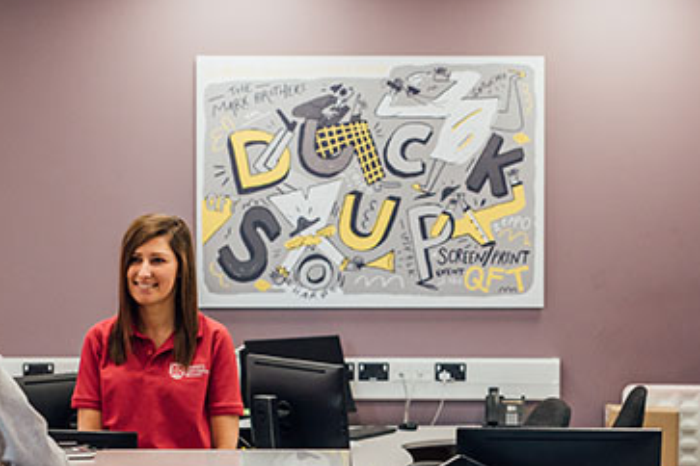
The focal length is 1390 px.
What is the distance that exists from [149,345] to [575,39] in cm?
347

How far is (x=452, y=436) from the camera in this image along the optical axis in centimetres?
611

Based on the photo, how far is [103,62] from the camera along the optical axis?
22.2 ft

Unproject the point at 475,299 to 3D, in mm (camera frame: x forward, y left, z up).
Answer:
(6671, -604, -320)

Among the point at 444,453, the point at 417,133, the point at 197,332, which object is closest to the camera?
the point at 197,332

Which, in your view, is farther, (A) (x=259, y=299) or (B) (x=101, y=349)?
(A) (x=259, y=299)

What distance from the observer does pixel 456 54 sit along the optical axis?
22.0 feet

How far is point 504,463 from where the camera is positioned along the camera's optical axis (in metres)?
3.24

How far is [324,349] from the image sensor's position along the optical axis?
6.30 m

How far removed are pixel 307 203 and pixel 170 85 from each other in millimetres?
881

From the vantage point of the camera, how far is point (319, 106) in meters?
6.68

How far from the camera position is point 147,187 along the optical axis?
6.76 m

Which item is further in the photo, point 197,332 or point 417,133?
point 417,133

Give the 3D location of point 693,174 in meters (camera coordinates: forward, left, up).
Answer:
(6.73, -1.67, 0.29)

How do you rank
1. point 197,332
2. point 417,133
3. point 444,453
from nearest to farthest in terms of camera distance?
point 197,332, point 444,453, point 417,133

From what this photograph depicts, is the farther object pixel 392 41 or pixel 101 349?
pixel 392 41

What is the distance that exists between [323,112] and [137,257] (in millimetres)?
2834

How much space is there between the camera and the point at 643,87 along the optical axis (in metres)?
6.73

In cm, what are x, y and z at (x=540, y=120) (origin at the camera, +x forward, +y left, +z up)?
(668, -92, 54)

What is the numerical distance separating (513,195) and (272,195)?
116 centimetres

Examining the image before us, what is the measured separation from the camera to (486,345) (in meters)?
6.70

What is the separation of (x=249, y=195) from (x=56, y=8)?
131 centimetres

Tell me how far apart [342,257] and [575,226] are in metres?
1.14
